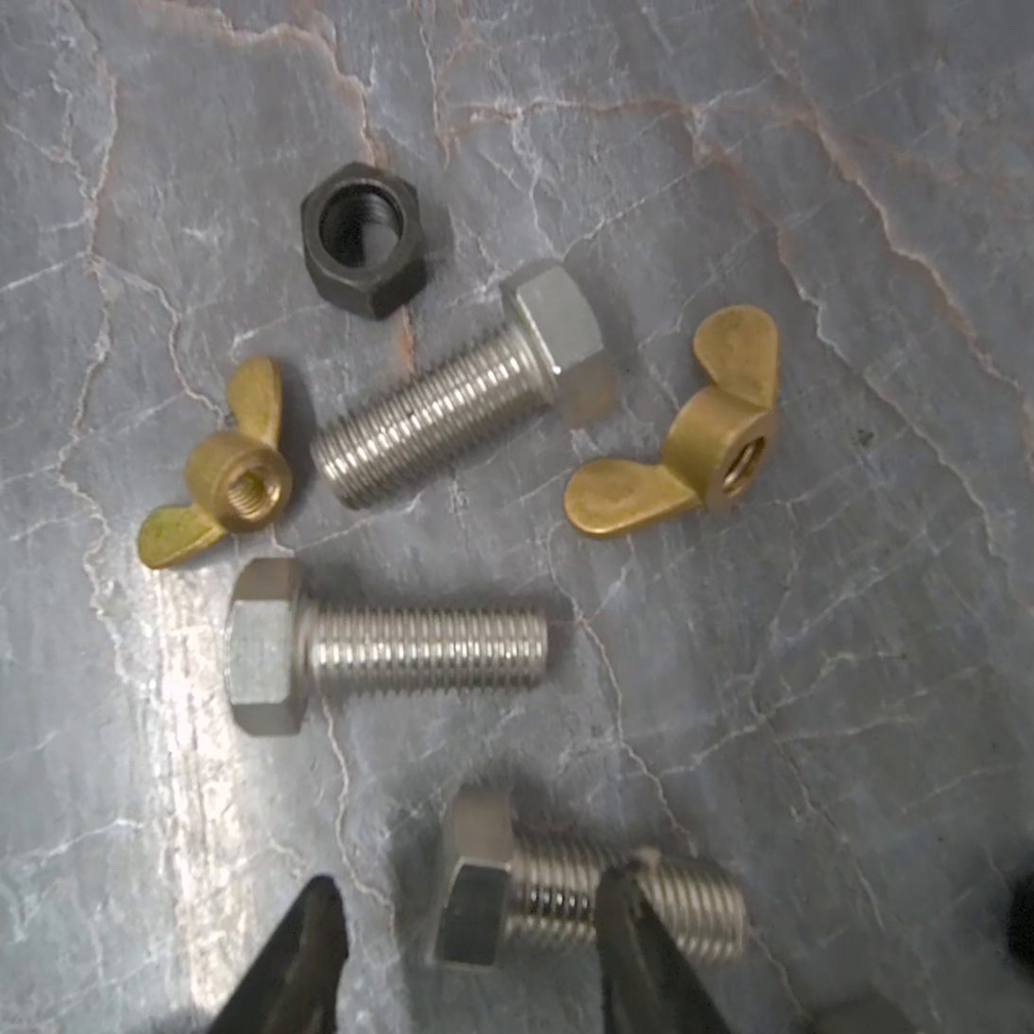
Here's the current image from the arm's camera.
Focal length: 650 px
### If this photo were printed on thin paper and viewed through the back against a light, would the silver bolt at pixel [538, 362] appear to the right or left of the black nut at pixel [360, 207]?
Left.

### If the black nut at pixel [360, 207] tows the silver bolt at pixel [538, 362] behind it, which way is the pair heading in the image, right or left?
Left.

